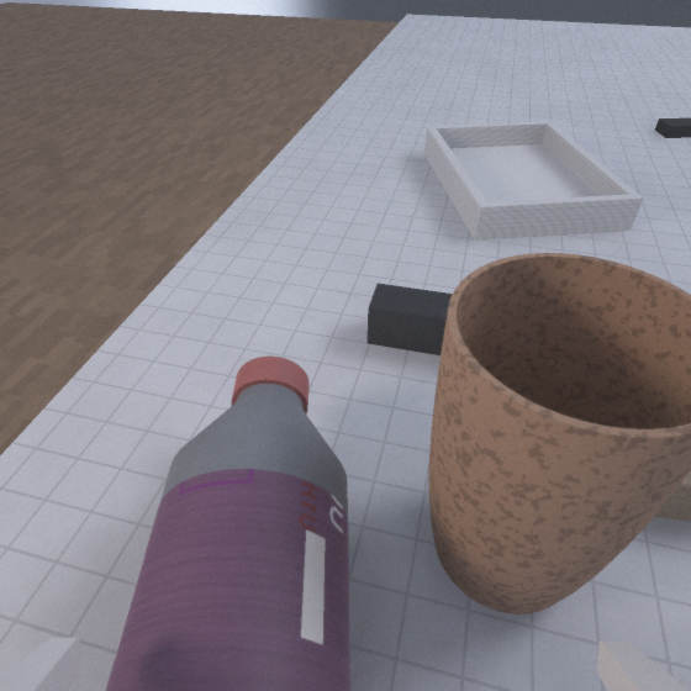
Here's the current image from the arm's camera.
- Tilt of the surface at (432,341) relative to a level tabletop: 90 deg
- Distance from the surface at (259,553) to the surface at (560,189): 0.373 m
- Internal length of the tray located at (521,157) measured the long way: 0.140 m
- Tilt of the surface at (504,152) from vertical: 89 deg
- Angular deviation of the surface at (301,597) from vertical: 54 deg
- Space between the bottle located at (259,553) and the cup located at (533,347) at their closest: 0.027 m
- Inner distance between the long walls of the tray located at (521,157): 0.100 m
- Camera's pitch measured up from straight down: 48 deg
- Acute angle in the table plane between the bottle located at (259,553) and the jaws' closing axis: 89 deg
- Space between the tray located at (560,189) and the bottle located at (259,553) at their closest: 0.196 m
